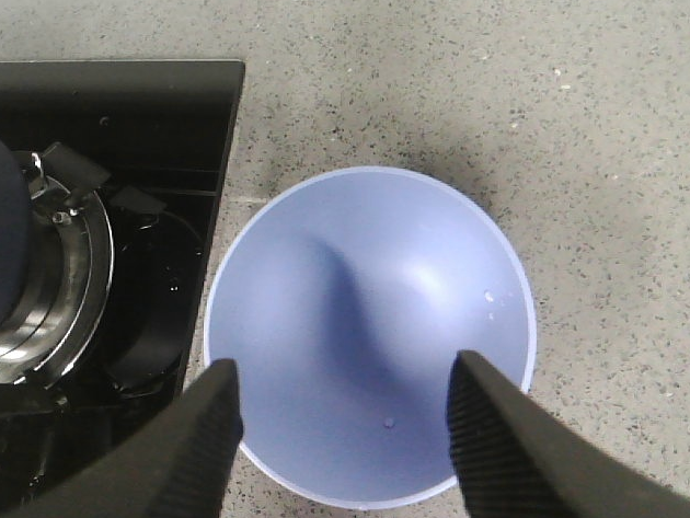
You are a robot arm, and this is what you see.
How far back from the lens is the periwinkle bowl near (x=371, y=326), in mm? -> The periwinkle bowl near (x=371, y=326) sits about 299 millimeters away.
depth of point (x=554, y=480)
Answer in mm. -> The camera is 69 millimeters from point (x=554, y=480).
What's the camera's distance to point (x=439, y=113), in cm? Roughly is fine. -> I'd estimate 33 centimeters.
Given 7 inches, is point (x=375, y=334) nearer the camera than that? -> no
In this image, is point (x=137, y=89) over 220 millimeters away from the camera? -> yes
